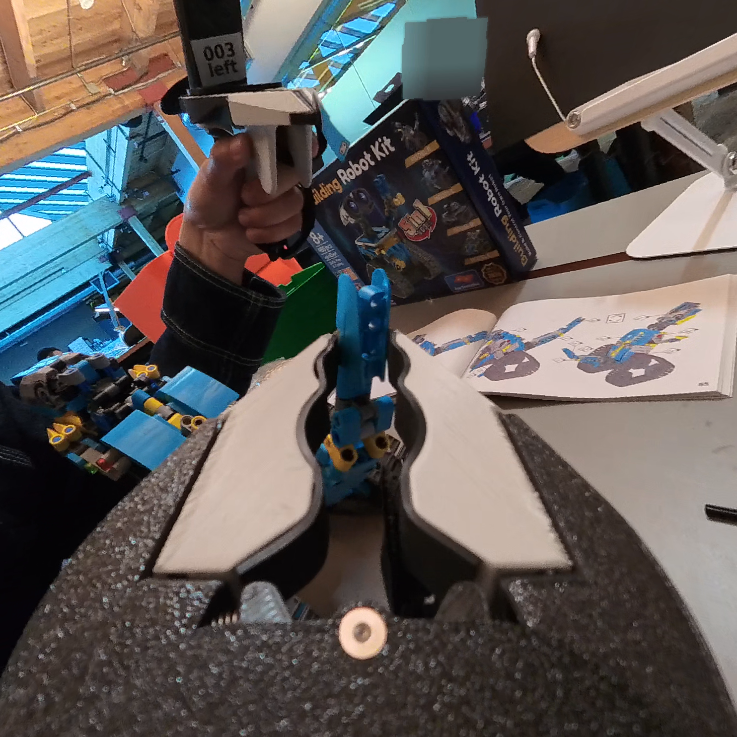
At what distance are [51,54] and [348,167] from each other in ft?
18.639

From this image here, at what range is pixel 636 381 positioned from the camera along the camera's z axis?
24.9cm

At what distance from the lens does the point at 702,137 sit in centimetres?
34.7

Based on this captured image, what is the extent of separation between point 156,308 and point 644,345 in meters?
0.904

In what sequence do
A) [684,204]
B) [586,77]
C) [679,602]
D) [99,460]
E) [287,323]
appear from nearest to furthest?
[679,602]
[99,460]
[586,77]
[684,204]
[287,323]

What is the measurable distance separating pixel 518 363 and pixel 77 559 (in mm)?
306

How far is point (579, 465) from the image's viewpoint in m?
0.225

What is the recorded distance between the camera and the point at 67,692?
4.9cm

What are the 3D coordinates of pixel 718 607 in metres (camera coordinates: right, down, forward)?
(0.128, 0.087, 0.144)

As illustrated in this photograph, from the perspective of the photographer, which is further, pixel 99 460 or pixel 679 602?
pixel 99 460

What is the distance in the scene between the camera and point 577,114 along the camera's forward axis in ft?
1.006

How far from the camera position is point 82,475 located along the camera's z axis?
38.3 cm

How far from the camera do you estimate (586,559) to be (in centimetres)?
6.4

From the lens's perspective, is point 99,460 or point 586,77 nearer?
point 99,460

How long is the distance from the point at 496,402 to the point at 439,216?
251 millimetres

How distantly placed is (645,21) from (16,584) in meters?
0.630

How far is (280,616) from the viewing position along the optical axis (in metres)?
0.056

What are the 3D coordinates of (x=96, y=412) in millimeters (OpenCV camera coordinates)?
(-164, 27, 240)

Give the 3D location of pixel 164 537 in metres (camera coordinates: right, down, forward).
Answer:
(-0.035, 0.029, 0.067)

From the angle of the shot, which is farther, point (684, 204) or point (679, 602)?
point (684, 204)

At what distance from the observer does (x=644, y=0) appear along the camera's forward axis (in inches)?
10.50

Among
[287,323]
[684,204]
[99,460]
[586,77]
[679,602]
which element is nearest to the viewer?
[679,602]

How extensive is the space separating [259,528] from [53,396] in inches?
10.13
